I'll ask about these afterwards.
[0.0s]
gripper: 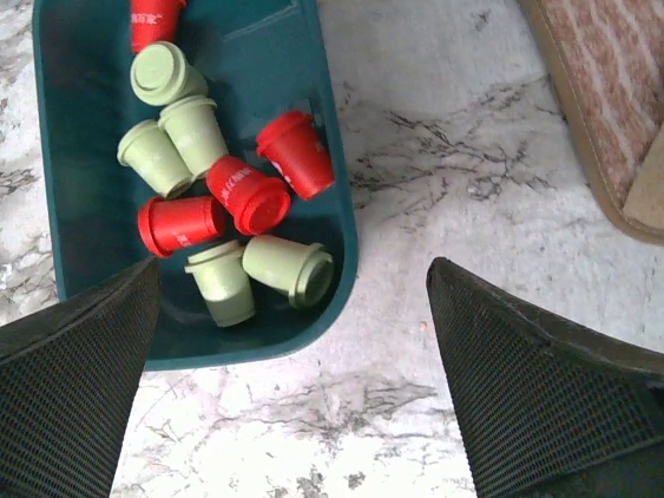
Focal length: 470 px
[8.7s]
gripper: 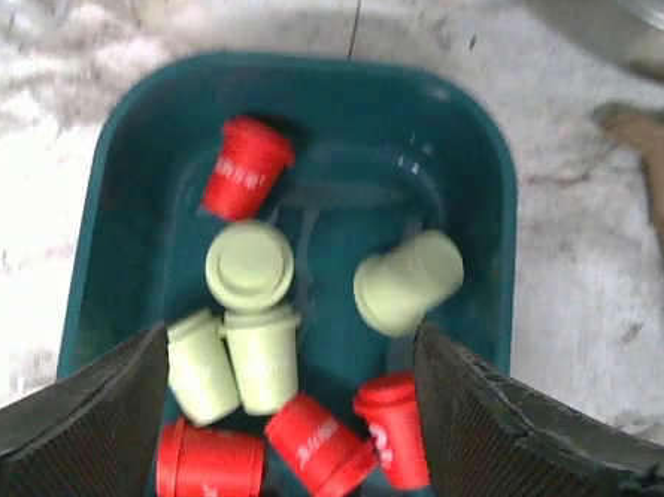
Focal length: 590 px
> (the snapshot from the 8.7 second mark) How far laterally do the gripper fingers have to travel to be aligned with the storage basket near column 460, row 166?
right 7.6 cm
